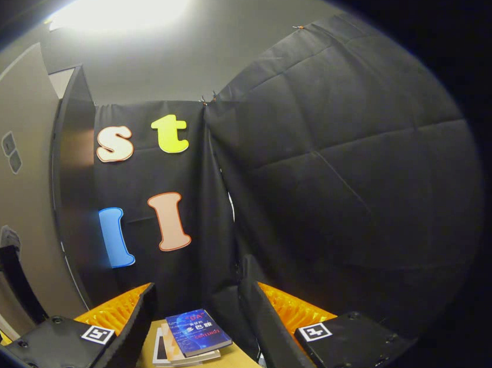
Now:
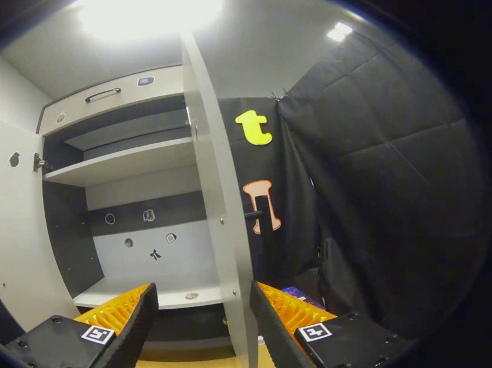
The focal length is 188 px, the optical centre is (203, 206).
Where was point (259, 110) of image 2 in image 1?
[181, 115]
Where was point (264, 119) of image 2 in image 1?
[183, 124]
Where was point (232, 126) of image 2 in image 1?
[146, 131]
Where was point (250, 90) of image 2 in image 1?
[178, 93]
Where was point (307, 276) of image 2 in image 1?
[226, 295]
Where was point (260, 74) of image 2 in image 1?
[194, 76]
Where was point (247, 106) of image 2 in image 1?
[168, 110]
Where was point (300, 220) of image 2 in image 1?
[215, 236]
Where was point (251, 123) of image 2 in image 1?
[168, 129]
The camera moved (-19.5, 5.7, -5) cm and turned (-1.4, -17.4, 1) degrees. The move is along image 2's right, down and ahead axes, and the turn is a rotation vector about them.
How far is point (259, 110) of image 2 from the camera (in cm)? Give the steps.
Match in image 1: (181, 115)
Lens distortion: too large to triangulate
Depth ~ 101.3 cm
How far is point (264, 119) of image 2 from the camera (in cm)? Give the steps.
Match in image 1: (183, 124)
Lens distortion: too large to triangulate
Depth ~ 100.7 cm
